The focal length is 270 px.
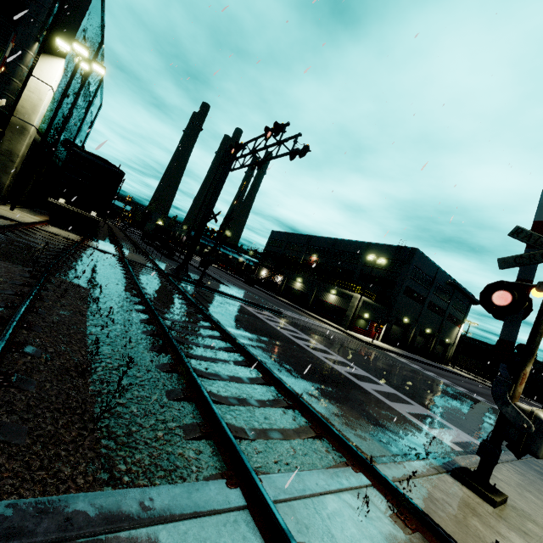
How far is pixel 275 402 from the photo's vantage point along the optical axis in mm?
5070

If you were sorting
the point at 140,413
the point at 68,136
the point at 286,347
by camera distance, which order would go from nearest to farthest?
the point at 140,413
the point at 286,347
the point at 68,136

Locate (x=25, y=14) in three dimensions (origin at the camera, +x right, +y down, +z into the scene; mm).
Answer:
(-12553, -13072, 13828)

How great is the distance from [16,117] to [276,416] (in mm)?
20908

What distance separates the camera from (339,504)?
10.1 ft

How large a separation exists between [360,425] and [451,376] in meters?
37.7

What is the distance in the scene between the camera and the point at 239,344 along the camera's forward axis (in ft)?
23.9

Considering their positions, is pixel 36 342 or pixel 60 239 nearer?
pixel 36 342

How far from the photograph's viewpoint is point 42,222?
585 inches

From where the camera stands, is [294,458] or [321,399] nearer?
[294,458]

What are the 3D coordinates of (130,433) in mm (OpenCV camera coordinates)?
(-1561, 1786, 3000)

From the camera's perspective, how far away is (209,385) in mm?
4766

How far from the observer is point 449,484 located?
4.66m

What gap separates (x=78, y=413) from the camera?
2998 millimetres

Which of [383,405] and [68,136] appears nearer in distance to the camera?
[383,405]

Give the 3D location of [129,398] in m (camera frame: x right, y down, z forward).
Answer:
(-1.86, 1.66, 3.56)

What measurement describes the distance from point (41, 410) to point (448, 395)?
20432mm

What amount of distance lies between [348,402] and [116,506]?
6747 mm

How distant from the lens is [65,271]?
8336 mm

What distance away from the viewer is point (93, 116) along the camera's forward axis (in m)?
35.2

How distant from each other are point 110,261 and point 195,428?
12040 millimetres

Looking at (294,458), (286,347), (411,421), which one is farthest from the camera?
(286,347)

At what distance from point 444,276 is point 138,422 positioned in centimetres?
5313
